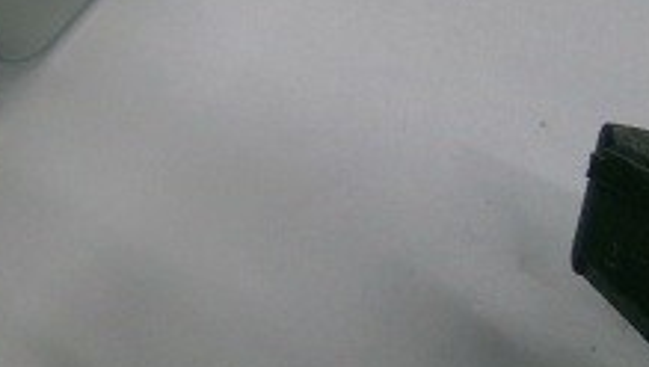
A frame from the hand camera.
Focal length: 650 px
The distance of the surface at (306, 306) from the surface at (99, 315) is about 0.04m.
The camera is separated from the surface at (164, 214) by 0.12m.
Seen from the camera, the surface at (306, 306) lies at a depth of 0.12m.
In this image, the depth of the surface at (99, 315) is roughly 0.11m.
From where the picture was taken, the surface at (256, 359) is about 0.11m away.
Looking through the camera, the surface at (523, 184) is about 0.13m away.
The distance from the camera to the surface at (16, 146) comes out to 0.12m.
